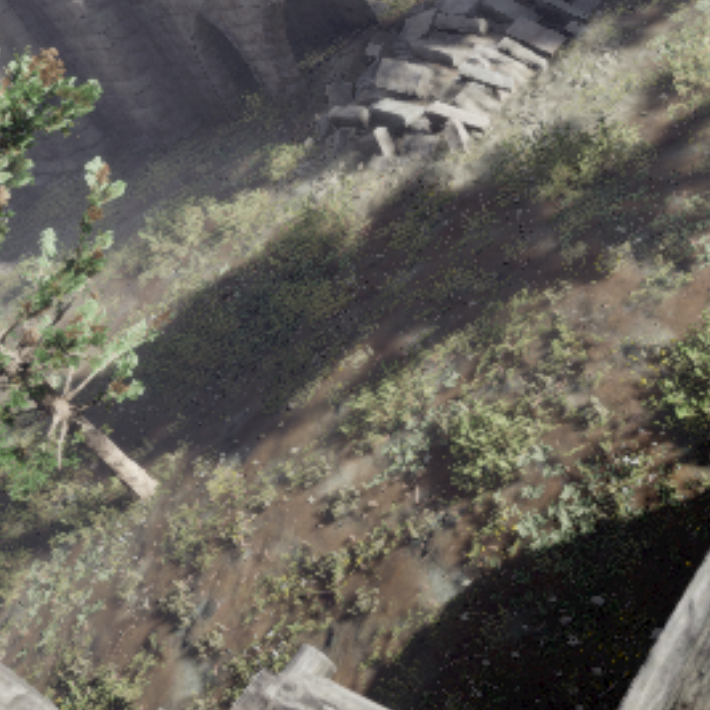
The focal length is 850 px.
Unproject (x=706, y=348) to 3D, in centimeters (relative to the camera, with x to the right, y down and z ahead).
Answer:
(438, -9, 993)

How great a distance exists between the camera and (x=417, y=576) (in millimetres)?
10100

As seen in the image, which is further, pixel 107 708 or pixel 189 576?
pixel 189 576

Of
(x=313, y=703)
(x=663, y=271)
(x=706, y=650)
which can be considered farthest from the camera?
(x=663, y=271)

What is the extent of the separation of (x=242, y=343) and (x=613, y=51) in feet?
29.1

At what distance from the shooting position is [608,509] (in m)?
9.27

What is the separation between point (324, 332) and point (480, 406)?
404 cm

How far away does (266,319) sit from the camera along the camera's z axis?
16.0 metres

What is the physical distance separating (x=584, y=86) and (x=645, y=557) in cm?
987

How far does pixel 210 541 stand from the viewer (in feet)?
41.6

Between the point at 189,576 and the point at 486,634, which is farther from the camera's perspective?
the point at 189,576

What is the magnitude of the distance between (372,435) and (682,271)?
4879 millimetres

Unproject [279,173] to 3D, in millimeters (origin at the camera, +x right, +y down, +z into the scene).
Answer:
(-1488, -4009, 19362)

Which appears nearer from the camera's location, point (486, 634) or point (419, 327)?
point (486, 634)

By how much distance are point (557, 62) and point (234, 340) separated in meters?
8.25

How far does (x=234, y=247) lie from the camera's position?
1845 cm

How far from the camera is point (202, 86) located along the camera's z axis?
76.7 ft

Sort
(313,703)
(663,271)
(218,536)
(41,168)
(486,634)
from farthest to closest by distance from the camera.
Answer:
(41,168)
(218,536)
(663,271)
(486,634)
(313,703)

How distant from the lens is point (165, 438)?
15523mm

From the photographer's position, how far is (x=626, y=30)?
15.9m

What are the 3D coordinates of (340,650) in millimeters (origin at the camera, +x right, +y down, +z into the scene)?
(-86, 3407, 10105)

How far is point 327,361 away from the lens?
44.7 feet

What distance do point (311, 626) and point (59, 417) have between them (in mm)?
5029
